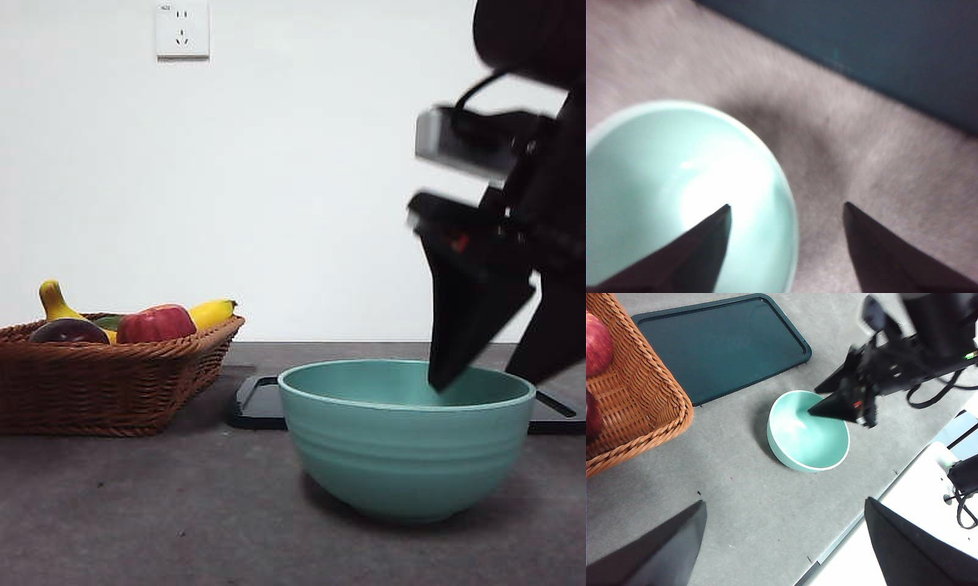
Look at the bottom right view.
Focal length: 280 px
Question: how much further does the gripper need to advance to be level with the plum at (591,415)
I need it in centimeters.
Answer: 14.7 centimeters

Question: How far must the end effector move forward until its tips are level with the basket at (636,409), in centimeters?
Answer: 22.4 centimeters

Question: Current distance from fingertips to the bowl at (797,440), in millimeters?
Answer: 302 millimeters

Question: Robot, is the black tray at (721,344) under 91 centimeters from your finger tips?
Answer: yes

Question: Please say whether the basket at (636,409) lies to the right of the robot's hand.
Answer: no

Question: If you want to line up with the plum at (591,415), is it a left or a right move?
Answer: left

